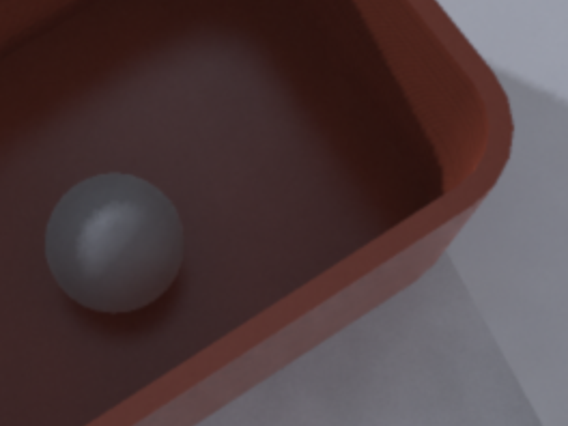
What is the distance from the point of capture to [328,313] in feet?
0.982

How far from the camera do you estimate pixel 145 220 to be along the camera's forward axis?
1.038 feet

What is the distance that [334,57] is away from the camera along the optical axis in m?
0.370

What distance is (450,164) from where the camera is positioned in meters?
0.333

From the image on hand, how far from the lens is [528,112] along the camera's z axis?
38.0 cm

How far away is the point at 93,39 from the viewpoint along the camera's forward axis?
14.63 inches

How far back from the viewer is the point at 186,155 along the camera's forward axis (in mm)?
362

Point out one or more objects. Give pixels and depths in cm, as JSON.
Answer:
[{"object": "ball", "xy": [115, 242], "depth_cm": 31.2}]
